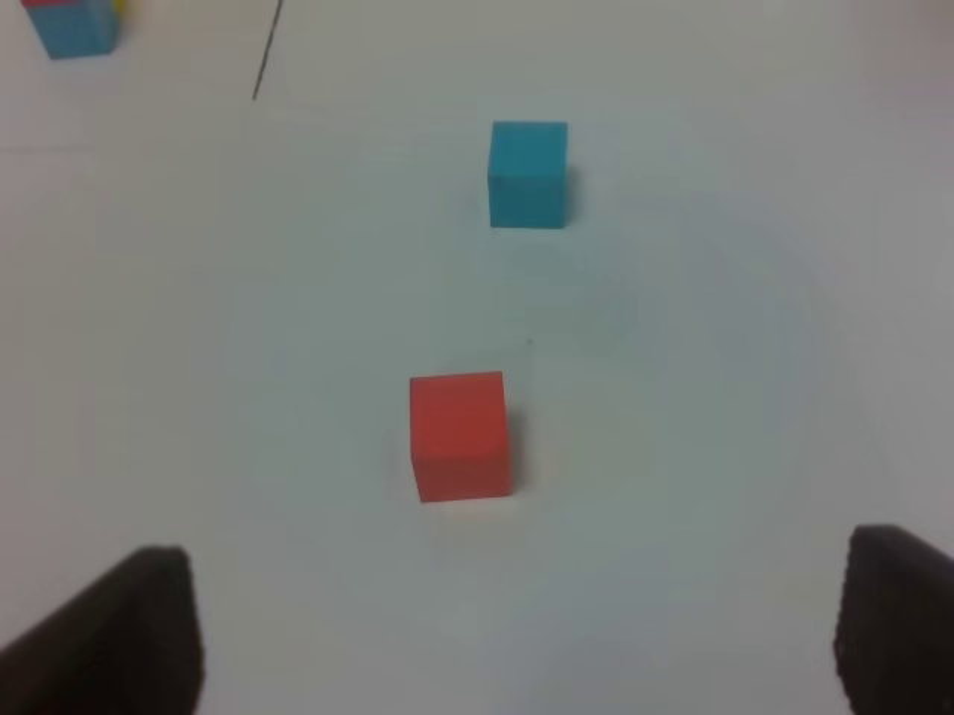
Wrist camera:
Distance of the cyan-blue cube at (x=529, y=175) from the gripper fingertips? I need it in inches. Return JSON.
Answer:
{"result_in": 14.2}
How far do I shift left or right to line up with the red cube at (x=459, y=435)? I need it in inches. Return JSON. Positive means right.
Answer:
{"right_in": -0.4}
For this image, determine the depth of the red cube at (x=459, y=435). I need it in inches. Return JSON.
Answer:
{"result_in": 14.4}
